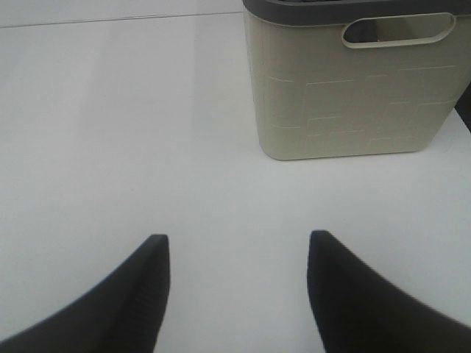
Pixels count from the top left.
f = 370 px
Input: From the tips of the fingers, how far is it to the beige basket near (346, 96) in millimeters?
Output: 294 mm
